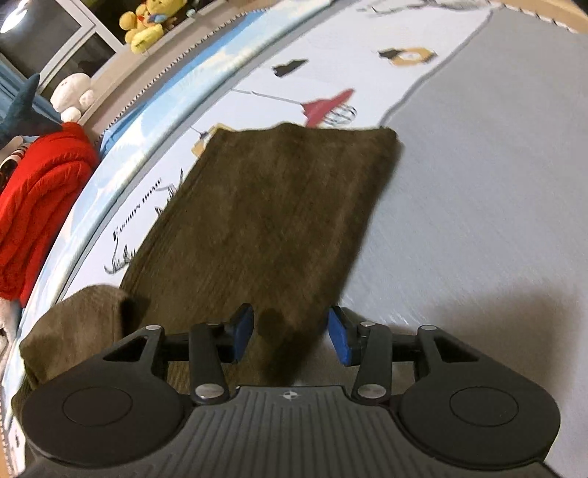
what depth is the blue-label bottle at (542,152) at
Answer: I'd need a view that shows the blue-label bottle, and this one doesn't.
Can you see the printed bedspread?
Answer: Yes
